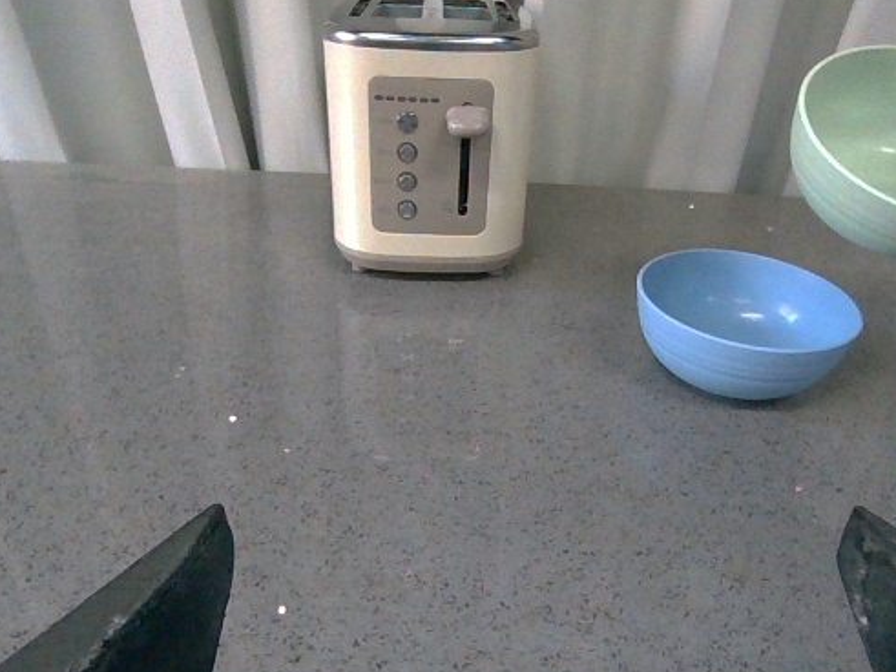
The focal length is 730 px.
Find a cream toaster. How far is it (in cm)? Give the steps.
Pixel: (427, 72)
Edges: (329, 128), (529, 137)
Size in the image = sqrt((529 - 329)^2 + (137 - 128)^2) = 200 px
Real size: about 14.3 cm
Depth = focal length * real size / size in the image = 730 * 14.3 / 200 = 52.2 cm
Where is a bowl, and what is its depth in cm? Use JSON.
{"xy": [743, 324], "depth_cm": 50.7}
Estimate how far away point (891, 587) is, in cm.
8.9
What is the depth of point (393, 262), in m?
0.561
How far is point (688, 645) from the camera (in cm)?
30.0
